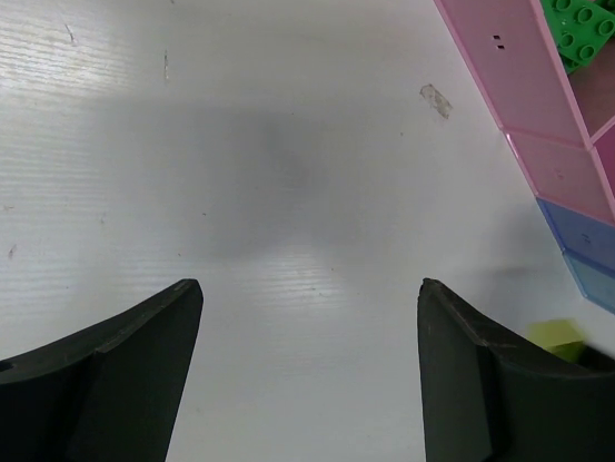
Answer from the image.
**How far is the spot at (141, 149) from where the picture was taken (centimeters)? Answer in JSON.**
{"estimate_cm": 24.5}

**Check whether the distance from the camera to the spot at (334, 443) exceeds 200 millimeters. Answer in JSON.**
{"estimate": true}

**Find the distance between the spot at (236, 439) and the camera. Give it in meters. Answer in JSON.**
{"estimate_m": 0.344}

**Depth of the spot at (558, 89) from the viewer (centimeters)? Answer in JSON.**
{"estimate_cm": 24.0}

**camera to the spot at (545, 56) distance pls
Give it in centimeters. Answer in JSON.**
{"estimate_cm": 22.9}

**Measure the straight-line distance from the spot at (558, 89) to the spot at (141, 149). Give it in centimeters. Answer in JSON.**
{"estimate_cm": 23.4}

